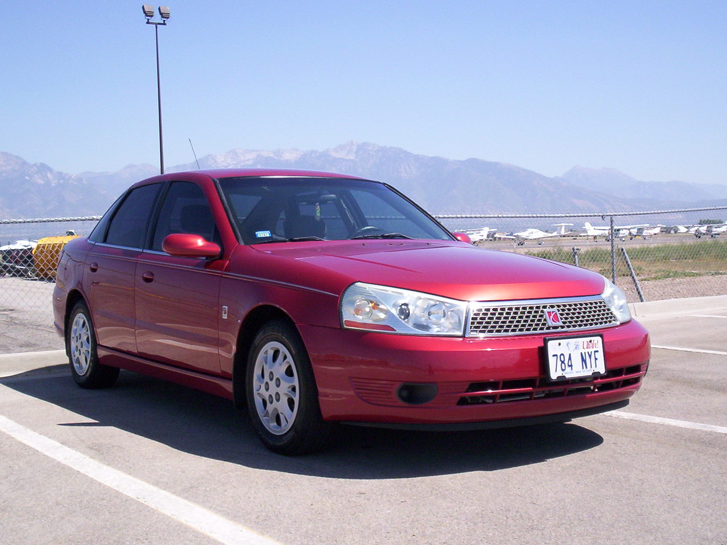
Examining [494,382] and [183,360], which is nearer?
[494,382]

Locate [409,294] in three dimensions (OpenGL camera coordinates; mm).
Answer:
(222, -105, -4042)

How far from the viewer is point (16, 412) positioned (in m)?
5.79

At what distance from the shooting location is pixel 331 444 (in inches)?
181

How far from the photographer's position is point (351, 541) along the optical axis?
3.18m

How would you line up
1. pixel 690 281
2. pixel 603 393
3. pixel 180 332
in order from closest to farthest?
1. pixel 603 393
2. pixel 180 332
3. pixel 690 281

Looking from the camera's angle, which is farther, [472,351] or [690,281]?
[690,281]

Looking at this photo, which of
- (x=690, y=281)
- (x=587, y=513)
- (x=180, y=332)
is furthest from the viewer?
(x=690, y=281)

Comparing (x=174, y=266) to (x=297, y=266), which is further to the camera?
(x=174, y=266)

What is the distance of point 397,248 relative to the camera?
16.0ft

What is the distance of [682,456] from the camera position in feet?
14.3

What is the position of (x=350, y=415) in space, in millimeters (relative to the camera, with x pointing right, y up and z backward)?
(-64, -700, -4107)

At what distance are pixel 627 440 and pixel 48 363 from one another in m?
5.36

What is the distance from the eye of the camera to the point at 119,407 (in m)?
6.00

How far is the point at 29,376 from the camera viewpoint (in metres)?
7.42

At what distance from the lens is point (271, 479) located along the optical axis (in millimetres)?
4038

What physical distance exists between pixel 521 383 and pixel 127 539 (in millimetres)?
1915

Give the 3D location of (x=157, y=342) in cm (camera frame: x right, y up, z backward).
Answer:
(-135, -46, -551)

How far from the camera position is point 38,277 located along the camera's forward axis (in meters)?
18.0

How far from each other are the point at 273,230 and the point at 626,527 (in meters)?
2.74

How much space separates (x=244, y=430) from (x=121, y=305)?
1468 millimetres

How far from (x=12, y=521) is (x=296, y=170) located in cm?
302

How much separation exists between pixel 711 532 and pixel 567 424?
6.40ft
